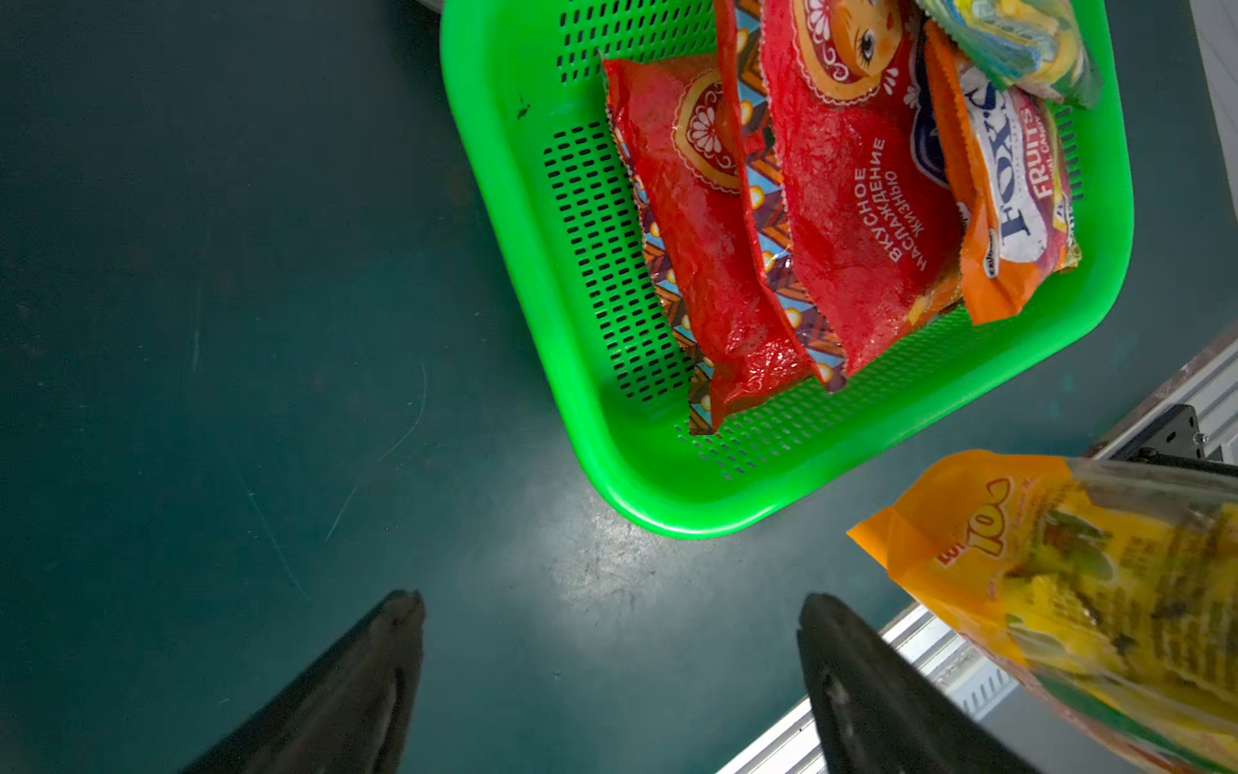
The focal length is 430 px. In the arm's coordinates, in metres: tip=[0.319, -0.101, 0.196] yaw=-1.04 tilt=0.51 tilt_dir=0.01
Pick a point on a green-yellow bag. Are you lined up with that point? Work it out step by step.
Green-yellow bag: pixel (1005, 40)
Spot straight below the gripper: (532, 452)
Gap right in the picture: about 0.173 m
Gap up in the picture: about 0.173 m
Picture right, in the arm's axes = (cos(yaw), sin(yaw)) = (cos(-1.04), sin(-1.04)) = (0.506, -0.862)
Picture up, in the arm's axes = (-sin(yaw), cos(yaw)) = (0.862, 0.506)
Move = gap right * picture right + gap up * picture up = 0.173 * (0.506, -0.862) + 0.173 * (0.862, 0.506) = (0.237, -0.062) m
Target = tip + move = (0.319, -0.101) + (0.237, -0.062) = (0.556, -0.163) m
Distance to move = sqrt(0.237^2 + (-0.062)^2) = 0.245 m
Lined up (within 0.02 m)? 0.245 >= 0.02, so no
